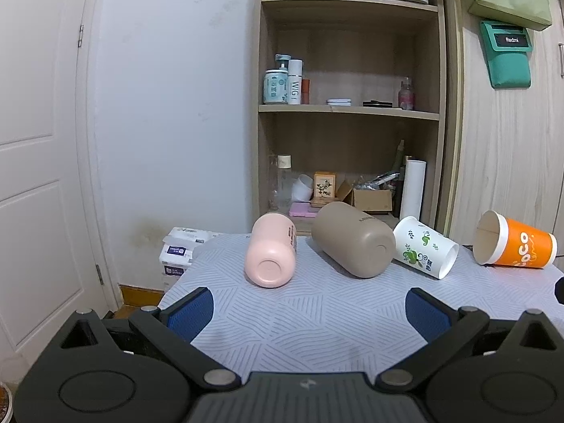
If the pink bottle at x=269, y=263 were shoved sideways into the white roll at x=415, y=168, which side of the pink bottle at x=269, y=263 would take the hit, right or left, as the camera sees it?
Right

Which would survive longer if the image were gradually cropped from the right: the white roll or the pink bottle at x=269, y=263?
The pink bottle

